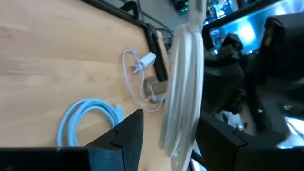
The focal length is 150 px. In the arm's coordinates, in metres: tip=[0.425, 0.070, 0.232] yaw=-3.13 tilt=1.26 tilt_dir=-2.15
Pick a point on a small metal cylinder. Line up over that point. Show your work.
Small metal cylinder: pixel (156, 86)
Where the gripper would land: (16, 146)
Offset right in the image: about 0.300 m
Offset up in the image: about 0.244 m
Image right, in the arm's axes = (cos(yaw), sin(yaw)) = (cos(-3.13), sin(-3.13)) = (-1.000, -0.012)
Image up, in the arm's axes = (-sin(yaw), cos(yaw)) = (0.012, -1.000)
Move = offset right * image right + offset up * image up = 0.300 * (-1.000, -0.012) + 0.244 * (0.012, -1.000) = (-0.297, -0.248) m
Goal = tip + move = (0.425, 0.070) + (-0.297, -0.248) = (0.128, -0.178) m
Length of the move = sqrt((-0.297)^2 + (-0.248)^2) = 0.387 m
Lined up before the move (within 0.02 m)? 0.387 >= 0.02, so no
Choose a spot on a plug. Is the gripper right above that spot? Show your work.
Plug: pixel (139, 67)
Where the gripper would land: (16, 146)
Offset right in the image: about 0.212 m
Offset up in the image: about 0.274 m
Image right, in the arm's axes = (cos(yaw), sin(yaw)) = (cos(-3.13), sin(-3.13)) = (-1.000, -0.012)
Image up, in the arm's axes = (-sin(yaw), cos(yaw)) = (0.012, -1.000)
Move = offset right * image right + offset up * image up = 0.212 * (-1.000, -0.012) + 0.274 * (0.012, -1.000) = (-0.209, -0.277) m
Goal = tip + move = (0.425, 0.070) + (-0.209, -0.277) = (0.216, -0.207) m
Length of the move = sqrt((-0.209)^2 + (-0.277)^2) = 0.347 m
Lined up (within 0.02 m)? 0.347 >= 0.02, so no
